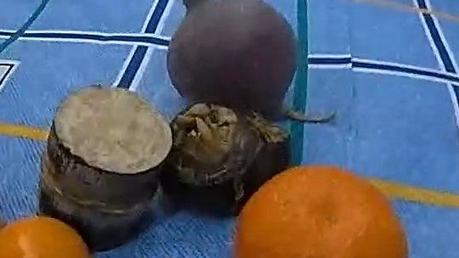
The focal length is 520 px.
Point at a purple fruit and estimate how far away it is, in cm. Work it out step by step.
Position in the image: (232, 53)
Edges: (176, 30), (295, 51)
Span in the image = √((295 − 176)² + (51 − 30)²) = 121 px
True span ≈ 4.5 cm
Distance = focal length × true span / span in the image = 520 × 4.5 / 121 = 19.3 cm
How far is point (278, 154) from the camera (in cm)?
16.8
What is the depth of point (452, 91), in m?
0.208
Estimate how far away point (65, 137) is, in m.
0.149
